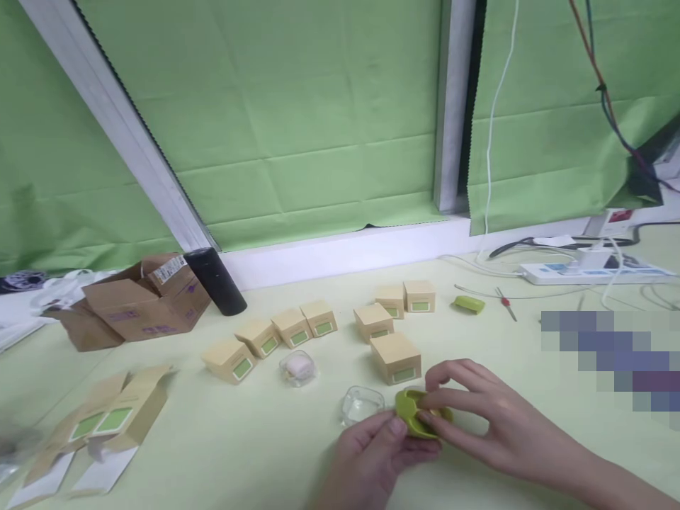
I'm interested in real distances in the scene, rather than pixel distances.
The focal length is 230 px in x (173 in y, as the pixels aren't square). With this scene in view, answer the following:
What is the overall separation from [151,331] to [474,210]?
901mm

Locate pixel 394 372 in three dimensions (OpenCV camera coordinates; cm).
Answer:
(7.2, 21.3, 32.1)

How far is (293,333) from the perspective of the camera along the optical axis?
40.8 centimetres

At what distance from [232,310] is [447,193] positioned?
0.73 metres

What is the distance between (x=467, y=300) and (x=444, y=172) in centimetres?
45.9

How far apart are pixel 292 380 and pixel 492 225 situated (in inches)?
27.74

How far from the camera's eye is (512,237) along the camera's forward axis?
28.45 inches

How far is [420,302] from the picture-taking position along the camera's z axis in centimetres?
46.9

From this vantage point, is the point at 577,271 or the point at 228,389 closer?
the point at 228,389

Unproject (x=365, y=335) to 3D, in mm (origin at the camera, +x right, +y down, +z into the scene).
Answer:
(43, 189, 411)

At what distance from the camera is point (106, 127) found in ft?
1.43

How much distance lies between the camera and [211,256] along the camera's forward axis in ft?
1.53

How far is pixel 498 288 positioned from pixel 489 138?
0.46m

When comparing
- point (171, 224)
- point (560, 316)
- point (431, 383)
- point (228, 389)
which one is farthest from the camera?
point (171, 224)

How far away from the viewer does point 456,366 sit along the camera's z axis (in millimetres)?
237

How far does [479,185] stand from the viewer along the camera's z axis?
2.061 ft

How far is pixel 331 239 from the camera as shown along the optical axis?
64.7 cm

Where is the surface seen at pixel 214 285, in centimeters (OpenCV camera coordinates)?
(-28.8, 9.1, 49.3)

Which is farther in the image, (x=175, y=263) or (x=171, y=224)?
(x=171, y=224)

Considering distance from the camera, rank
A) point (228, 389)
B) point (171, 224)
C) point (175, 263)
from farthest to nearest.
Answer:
point (171, 224) → point (175, 263) → point (228, 389)

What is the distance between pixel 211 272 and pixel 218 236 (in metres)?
0.25

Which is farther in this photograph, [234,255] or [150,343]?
[234,255]

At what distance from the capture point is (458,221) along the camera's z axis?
68.6 centimetres
